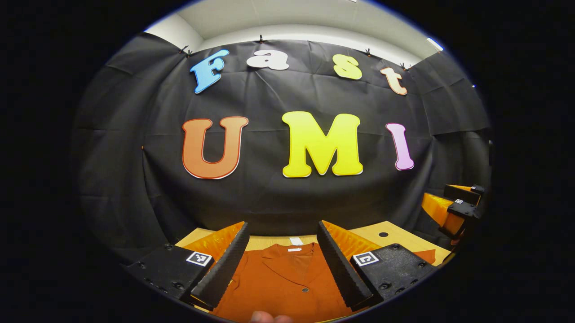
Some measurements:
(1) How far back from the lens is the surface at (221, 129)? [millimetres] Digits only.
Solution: 565
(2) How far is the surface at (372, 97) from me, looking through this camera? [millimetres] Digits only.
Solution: 591
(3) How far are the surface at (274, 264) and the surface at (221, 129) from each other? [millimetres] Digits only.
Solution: 656
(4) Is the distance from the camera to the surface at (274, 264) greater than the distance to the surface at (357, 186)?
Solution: no
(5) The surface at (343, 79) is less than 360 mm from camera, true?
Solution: no
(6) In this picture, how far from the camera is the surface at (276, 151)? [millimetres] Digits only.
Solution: 572
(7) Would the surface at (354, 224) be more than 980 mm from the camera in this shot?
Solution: no
